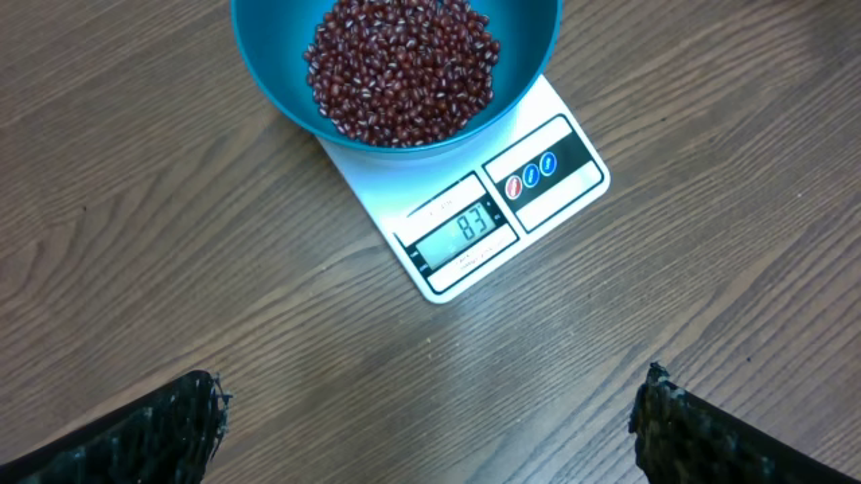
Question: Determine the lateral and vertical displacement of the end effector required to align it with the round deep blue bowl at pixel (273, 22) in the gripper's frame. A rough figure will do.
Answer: 9 cm to the left / 8 cm up

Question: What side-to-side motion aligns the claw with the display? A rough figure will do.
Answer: 3 cm to the right

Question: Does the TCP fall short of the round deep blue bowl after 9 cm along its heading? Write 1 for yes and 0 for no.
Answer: 1

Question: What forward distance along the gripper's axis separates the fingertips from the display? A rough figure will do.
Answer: 19 cm

